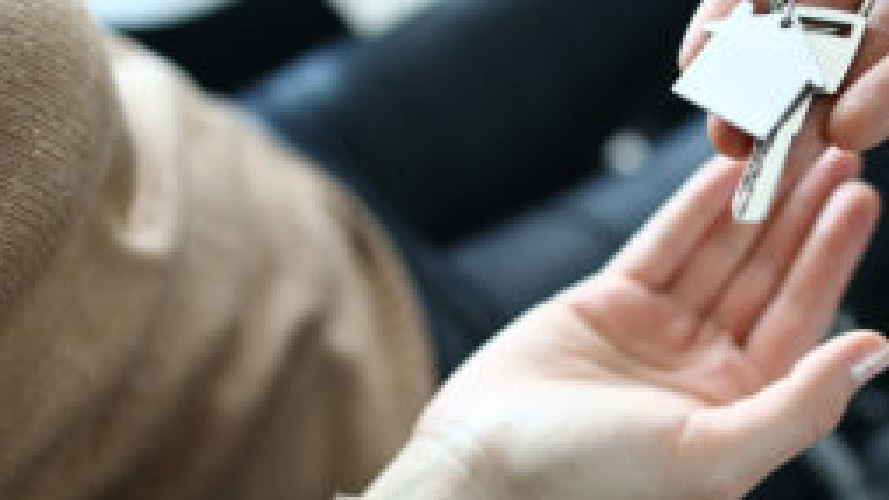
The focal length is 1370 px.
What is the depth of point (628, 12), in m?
0.514
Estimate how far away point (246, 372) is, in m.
0.405
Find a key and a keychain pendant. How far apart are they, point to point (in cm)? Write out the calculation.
Key: pixel (768, 166), depth ≈ 32.0 cm
Keychain pendant: pixel (750, 68), depth ≈ 32.1 cm
Offset across the image ≈ 2.3 cm
Depth offset = 32.1 - 32.0 = 0.1 cm
Distance = √(offset across the image² + depth offset²) = √(2.3² + 0.1²) = 2.3 cm
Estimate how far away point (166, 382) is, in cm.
38.6
